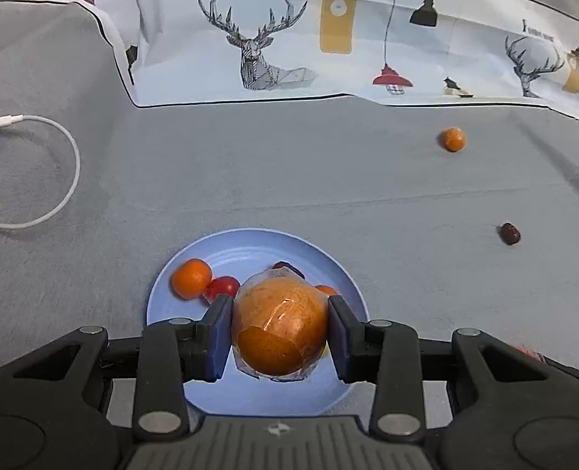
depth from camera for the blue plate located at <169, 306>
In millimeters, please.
347

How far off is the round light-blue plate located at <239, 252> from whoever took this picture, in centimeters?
40.2

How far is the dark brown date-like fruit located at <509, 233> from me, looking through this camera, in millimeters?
487

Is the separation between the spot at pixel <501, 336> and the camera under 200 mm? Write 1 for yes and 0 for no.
0

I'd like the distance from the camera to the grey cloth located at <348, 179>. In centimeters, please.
51.2

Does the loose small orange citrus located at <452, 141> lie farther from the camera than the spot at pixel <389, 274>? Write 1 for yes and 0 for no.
1

